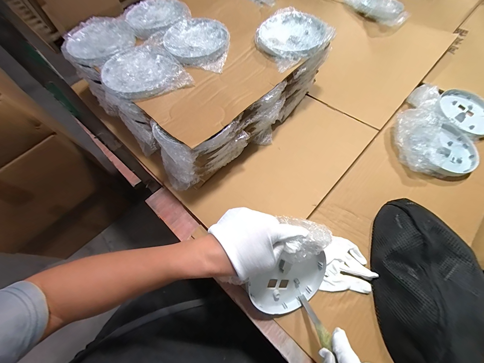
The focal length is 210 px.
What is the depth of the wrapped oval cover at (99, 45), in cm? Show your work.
Edges: (67, 59), (127, 23)
Real size ≈ 15.1 cm
Size in the image = √((127 - 67)² + (59 - 23)²) = 70 px
Depth = focal length × real size / size in the image = 210 × 15.1 / 70 = 45.3 cm
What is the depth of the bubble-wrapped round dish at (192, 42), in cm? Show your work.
Edges: (162, 44), (229, 44)
Real size ≈ 14.3 cm
Size in the image = 229 - 162 = 67 px
Depth = focal length × real size / size in the image = 210 × 14.3 / 67 = 44.8 cm
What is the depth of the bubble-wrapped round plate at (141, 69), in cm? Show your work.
Edges: (102, 85), (179, 62)
Real size ≈ 15.6 cm
Size in the image = √((179 - 102)² + (85 - 62)²) = 80 px
Depth = focal length × real size / size in the image = 210 × 15.6 / 80 = 41.0 cm
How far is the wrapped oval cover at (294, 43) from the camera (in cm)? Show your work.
Edges: (279, 71), (333, 27)
Real size ≈ 14.5 cm
Size in the image = √((333 - 279)² + (71 - 27)²) = 70 px
Depth = focal length × real size / size in the image = 210 × 14.5 / 70 = 43.5 cm
